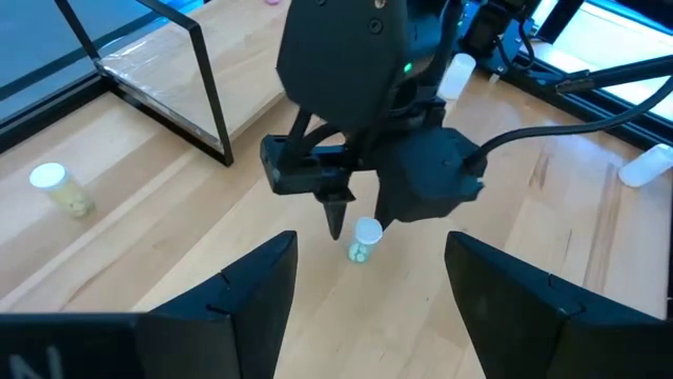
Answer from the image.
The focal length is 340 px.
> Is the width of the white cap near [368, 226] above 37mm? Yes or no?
no
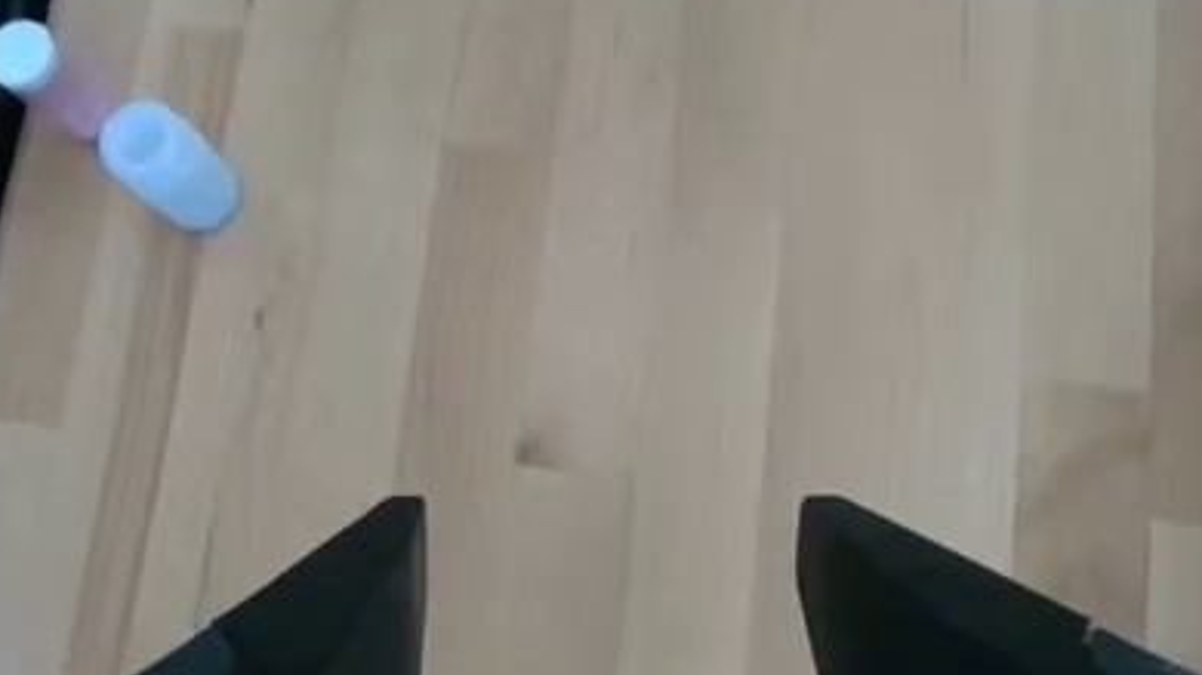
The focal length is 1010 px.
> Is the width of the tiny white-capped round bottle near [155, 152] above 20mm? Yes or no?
yes
